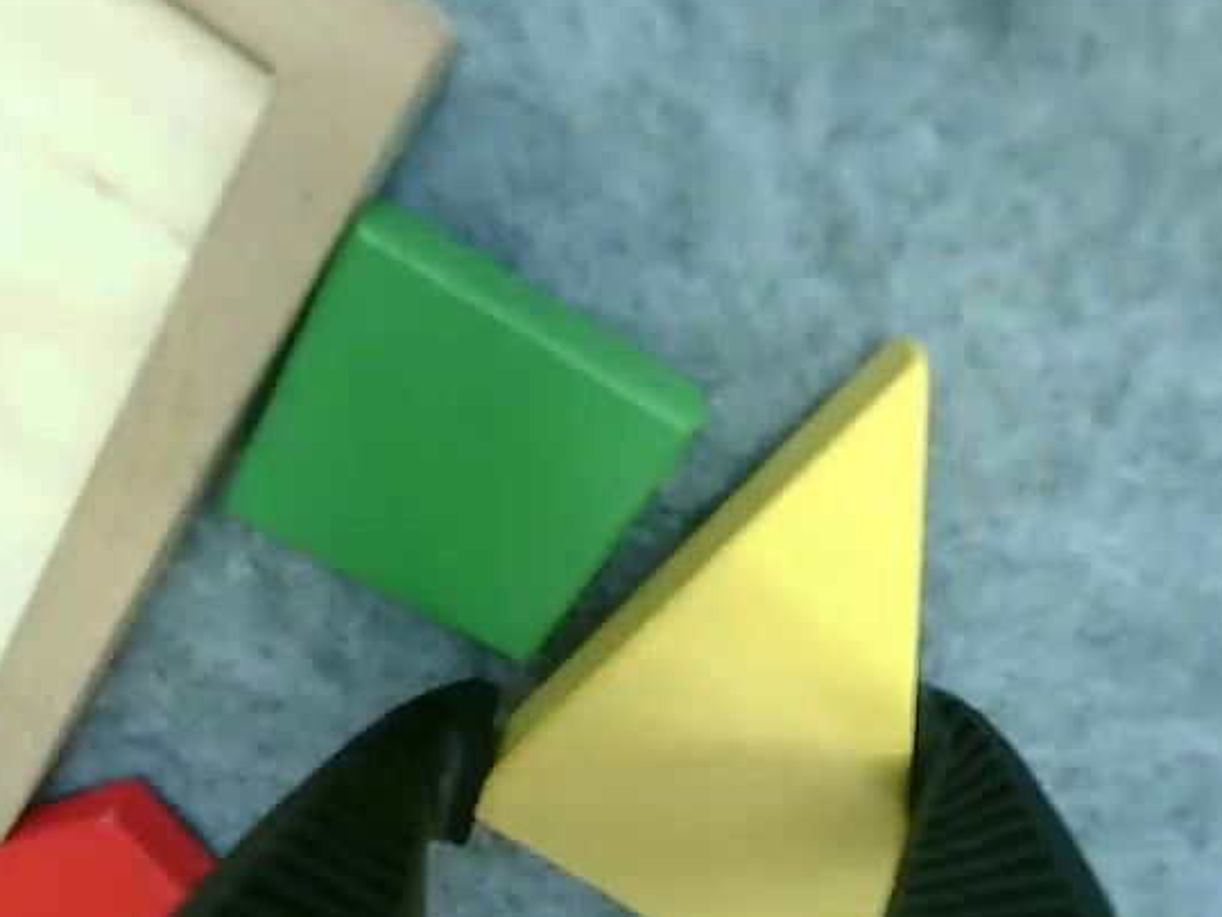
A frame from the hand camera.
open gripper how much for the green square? Around 3.4 centimetres.
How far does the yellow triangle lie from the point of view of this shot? Around 9.9 centimetres.
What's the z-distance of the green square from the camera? Around 9.3 centimetres.
